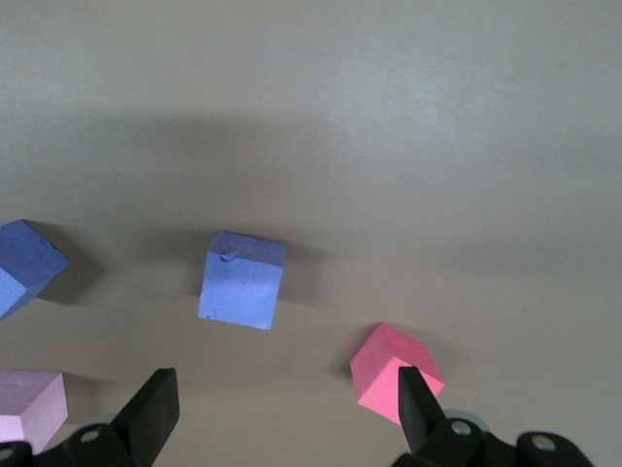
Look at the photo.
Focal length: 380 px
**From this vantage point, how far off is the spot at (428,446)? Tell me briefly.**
Looks like 9.7cm.

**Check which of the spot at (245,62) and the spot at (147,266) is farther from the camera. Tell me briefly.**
Looks like the spot at (147,266).

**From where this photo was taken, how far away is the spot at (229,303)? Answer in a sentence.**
The depth is 31.3cm.

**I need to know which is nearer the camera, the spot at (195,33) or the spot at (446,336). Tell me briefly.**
Should be the spot at (195,33).

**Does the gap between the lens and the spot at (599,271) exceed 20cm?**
Yes

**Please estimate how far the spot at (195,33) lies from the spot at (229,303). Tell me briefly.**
approx 22.1cm

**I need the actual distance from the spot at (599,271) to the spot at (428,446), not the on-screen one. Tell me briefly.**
Best guess: 37.7cm.

